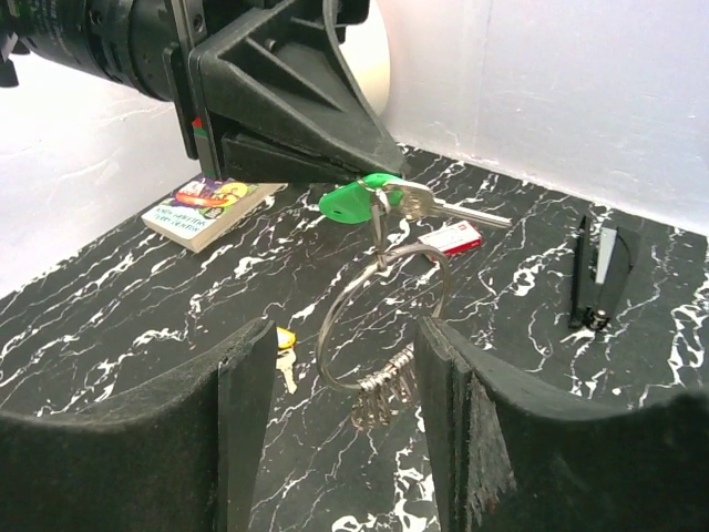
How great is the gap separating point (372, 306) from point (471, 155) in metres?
0.33

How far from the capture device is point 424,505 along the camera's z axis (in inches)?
13.70

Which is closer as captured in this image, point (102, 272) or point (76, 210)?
point (102, 272)

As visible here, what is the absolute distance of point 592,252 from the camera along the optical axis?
1.580 ft

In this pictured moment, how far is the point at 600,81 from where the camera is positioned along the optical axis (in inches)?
19.93

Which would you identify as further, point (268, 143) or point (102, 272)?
point (102, 272)

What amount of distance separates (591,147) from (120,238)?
67.9 centimetres

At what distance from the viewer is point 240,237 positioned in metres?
0.62

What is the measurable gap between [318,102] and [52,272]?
629 millimetres

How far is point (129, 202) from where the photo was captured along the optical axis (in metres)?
0.73

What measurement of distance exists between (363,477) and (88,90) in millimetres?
639

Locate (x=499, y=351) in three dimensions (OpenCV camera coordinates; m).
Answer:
(0.144, 0.082, 0.437)

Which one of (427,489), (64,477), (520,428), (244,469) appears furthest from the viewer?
(427,489)

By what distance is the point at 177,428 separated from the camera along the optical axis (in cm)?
7.1

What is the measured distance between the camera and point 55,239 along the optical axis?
2.208 ft

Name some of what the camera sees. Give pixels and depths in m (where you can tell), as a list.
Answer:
- small red-and-white box [453, 237]: 0.545 m
- keyring [382, 397]
- green key [360, 202]: 0.172 m

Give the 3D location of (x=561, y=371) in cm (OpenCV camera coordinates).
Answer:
(19.6, 9.7, 41.2)

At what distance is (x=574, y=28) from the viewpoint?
1.621 ft
